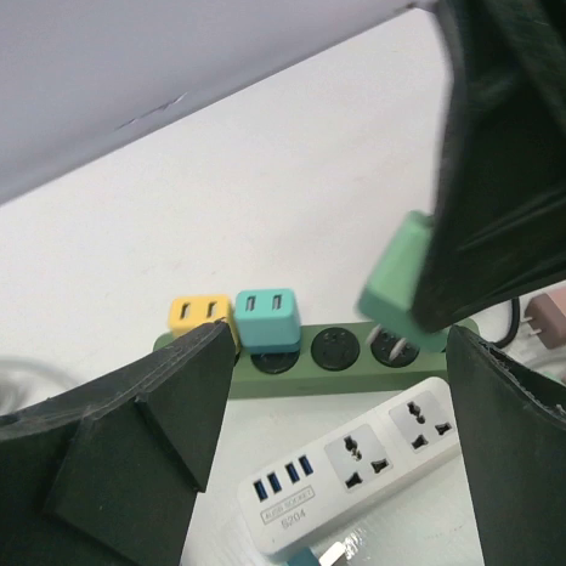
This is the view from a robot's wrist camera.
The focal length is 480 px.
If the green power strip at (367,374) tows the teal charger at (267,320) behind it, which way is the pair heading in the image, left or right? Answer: Right.
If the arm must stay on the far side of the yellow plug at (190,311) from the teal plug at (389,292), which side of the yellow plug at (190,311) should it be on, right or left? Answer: Left.
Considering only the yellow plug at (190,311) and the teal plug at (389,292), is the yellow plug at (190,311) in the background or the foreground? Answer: The background.
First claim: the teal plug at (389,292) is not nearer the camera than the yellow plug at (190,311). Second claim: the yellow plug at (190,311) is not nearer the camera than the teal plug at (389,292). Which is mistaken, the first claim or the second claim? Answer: The first claim.
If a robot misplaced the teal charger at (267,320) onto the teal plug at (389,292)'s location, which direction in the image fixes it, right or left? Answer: Left.
